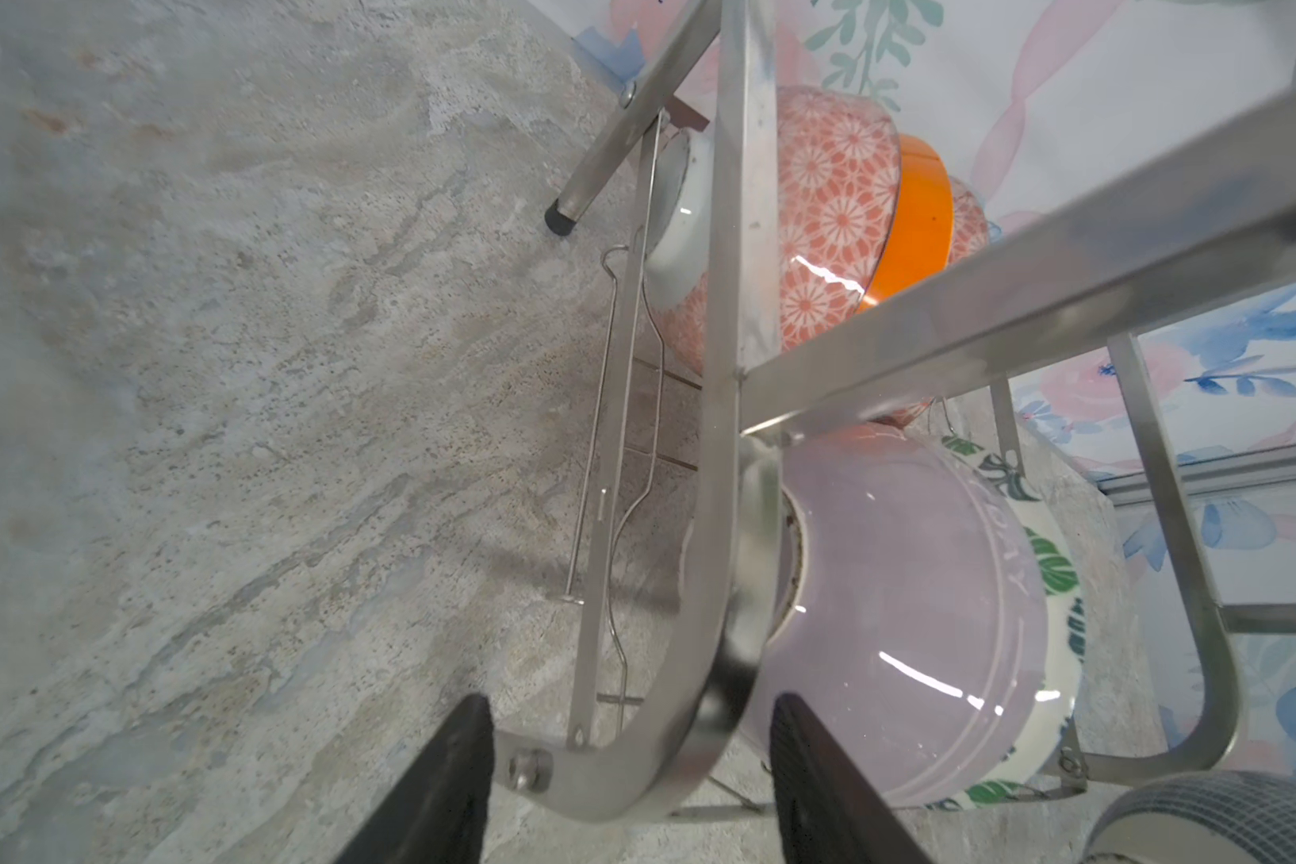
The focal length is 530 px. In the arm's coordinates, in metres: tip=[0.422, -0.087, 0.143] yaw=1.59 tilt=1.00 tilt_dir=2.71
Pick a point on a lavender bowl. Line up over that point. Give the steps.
Lavender bowl: at (918, 612)
Going straight down, the gripper lands at: (434, 690)
Error right in the picture ≈ 0.080 m
Error up in the picture ≈ 0.019 m
Picture right, in the arm's axes = (cos(yaw), sin(yaw)) = (cos(1.59), sin(1.59)) = (-0.019, 1.000)
Picture up, in the arm's axes = (-sin(yaw), cos(yaw)) = (-1.000, -0.019)
Move = error right × picture right + error up × picture up = 0.080 × (-0.019, 1.000) + 0.019 × (-1.000, -0.019) = (-0.021, 0.080) m
New position = tip + move = (0.422, -0.087) + (-0.021, 0.080) = (0.401, -0.007) m
Distance to move = √((-0.021)² + 0.080²) = 0.083 m
Lined up before moving (within 0.02 m)? 0.083 ≥ 0.02, so no
